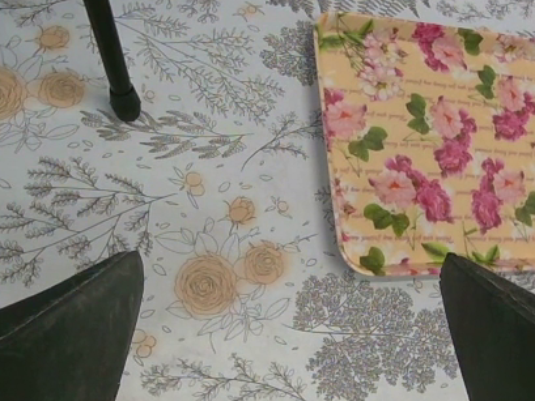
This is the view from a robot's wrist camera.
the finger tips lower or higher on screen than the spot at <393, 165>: Lower
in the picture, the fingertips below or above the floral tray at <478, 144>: Below
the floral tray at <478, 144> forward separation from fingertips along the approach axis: 0.23 m
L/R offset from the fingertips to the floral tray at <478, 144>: Right by 0.15 m
